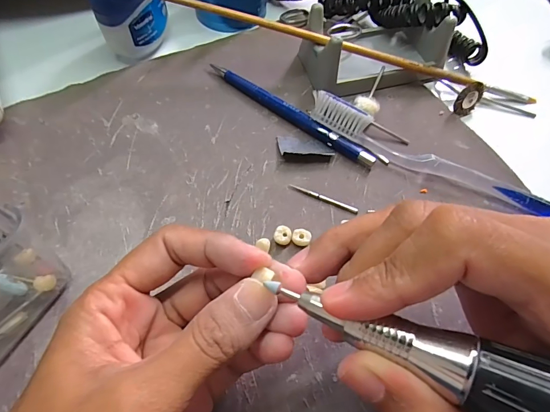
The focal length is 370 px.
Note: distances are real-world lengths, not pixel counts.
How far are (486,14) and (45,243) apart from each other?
16.05 inches

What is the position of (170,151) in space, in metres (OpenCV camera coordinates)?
(-0.067, -0.035, 0.237)

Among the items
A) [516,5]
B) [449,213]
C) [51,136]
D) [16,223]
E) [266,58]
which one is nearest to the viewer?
[449,213]

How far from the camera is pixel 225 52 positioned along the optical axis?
0.930 ft

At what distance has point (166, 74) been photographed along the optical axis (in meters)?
0.270

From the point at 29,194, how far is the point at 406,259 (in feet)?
0.711

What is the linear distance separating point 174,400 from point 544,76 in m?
0.342

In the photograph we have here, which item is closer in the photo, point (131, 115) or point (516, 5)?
point (131, 115)

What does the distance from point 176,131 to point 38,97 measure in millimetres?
102

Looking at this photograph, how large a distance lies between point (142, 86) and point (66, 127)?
0.058m

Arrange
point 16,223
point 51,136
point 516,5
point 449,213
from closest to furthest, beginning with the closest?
point 449,213 < point 16,223 < point 51,136 < point 516,5

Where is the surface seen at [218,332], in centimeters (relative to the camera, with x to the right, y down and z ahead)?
(-1.9, 4.2, 12.5)

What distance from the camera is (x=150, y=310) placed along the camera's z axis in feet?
0.492

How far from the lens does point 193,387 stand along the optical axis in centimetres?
11.7

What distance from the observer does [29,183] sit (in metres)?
0.224

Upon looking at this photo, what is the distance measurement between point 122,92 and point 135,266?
162mm

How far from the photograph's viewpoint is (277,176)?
0.230 metres

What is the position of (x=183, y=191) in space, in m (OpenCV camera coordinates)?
(-0.055, -0.009, 0.223)

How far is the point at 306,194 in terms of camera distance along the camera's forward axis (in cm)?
22.3

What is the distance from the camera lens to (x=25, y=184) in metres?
0.224

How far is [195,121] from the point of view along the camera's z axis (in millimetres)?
249

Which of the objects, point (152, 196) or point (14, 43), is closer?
point (152, 196)
